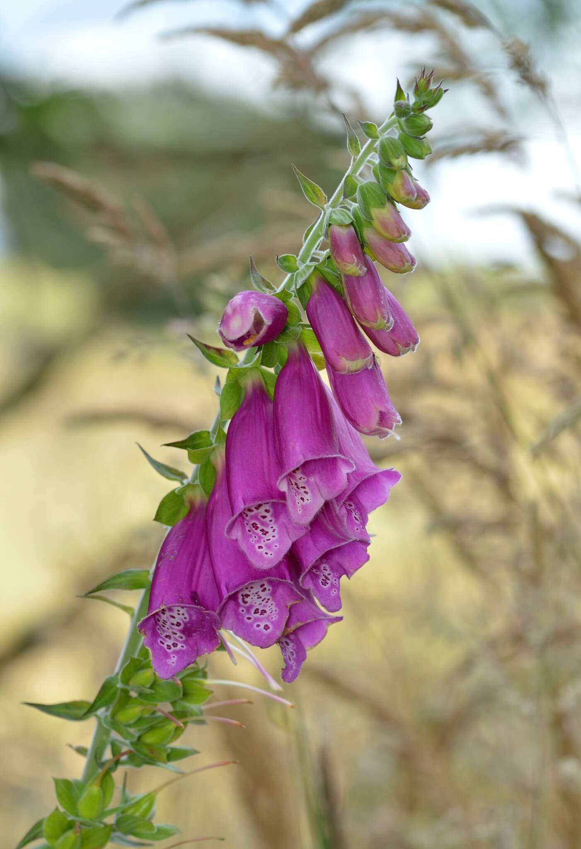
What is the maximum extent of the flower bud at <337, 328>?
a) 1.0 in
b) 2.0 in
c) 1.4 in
a) 1.0 in
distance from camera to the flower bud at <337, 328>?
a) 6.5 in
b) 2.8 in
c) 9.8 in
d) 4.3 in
c) 9.8 in
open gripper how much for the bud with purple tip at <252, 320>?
0.5 in
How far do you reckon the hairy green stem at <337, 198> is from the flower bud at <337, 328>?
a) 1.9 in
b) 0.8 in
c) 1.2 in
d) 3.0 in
c) 1.2 in
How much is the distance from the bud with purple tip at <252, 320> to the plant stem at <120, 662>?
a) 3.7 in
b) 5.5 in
a) 3.7 in
